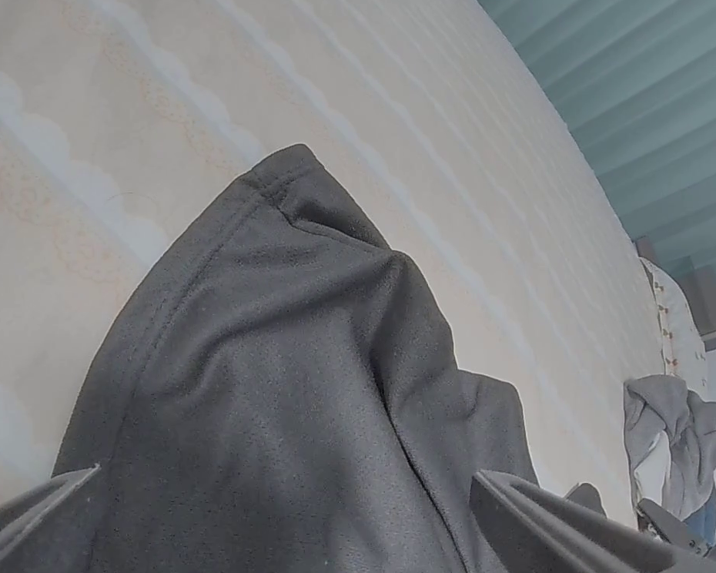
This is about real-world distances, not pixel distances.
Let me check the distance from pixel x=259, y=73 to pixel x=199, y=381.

My estimate is 169 millimeters.

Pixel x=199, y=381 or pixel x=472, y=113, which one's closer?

Closer: pixel x=199, y=381

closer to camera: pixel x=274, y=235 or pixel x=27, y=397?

Pixel x=27, y=397, by the look of it.

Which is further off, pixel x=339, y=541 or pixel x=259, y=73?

It would be pixel x=259, y=73.

